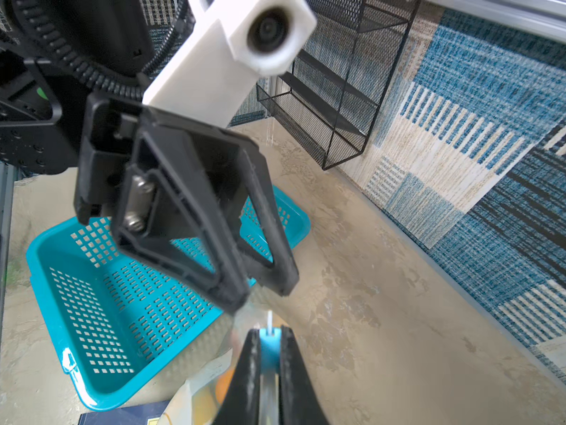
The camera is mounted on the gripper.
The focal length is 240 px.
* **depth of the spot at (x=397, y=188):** 57.1 centimetres
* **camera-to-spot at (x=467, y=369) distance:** 40.0 centimetres
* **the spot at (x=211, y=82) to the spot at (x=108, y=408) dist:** 29.7 centimetres
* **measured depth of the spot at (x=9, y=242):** 41.6 centimetres
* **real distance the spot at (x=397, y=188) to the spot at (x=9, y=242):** 79.6 centimetres
